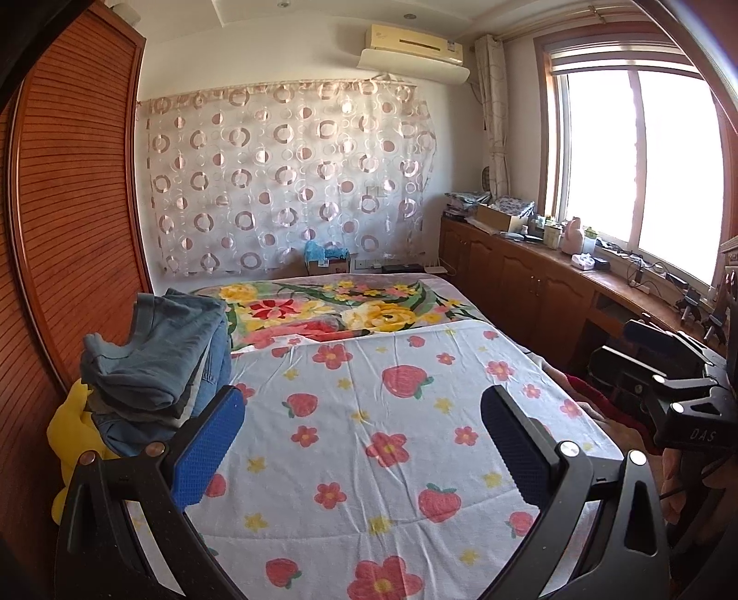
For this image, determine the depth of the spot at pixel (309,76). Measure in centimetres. 147.4 cm.
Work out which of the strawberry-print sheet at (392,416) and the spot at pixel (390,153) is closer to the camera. The strawberry-print sheet at (392,416).
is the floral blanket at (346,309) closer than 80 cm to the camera No.
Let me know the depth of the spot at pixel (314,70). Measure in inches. 57.4 in.
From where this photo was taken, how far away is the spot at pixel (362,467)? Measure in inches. 11.4 in.
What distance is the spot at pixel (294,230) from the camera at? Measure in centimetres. 197.6 cm.
